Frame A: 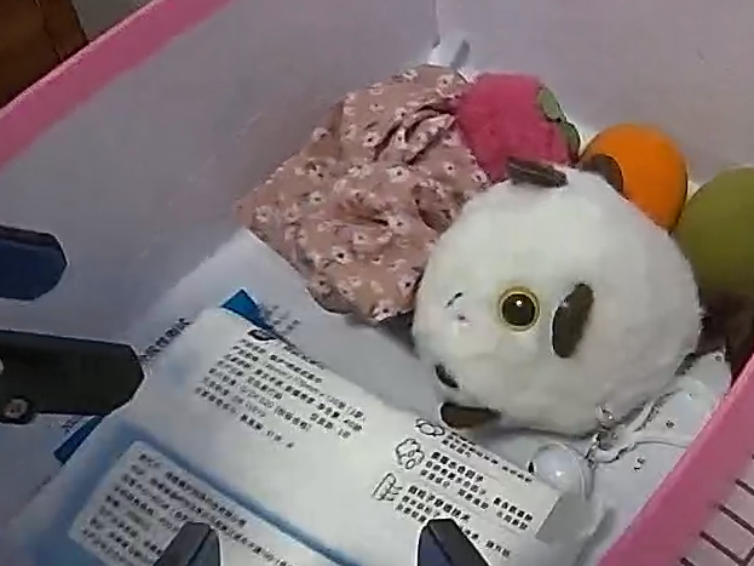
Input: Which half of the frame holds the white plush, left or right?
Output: right
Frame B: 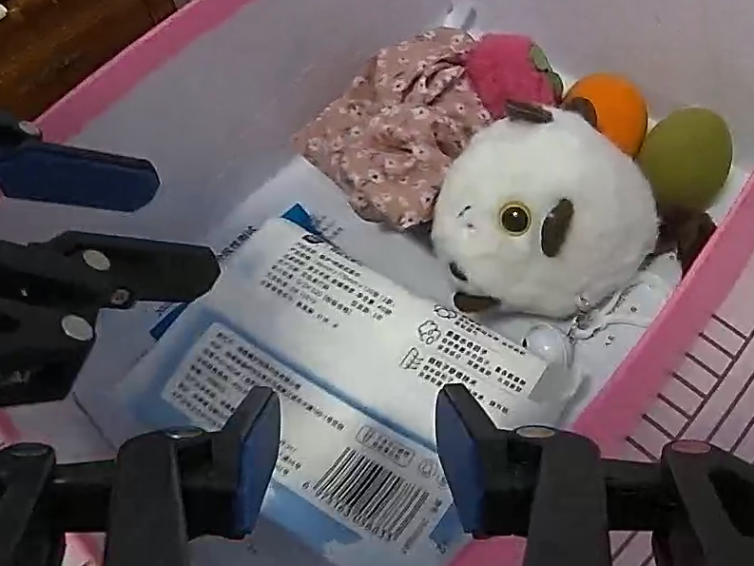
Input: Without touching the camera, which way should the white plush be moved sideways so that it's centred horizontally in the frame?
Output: left
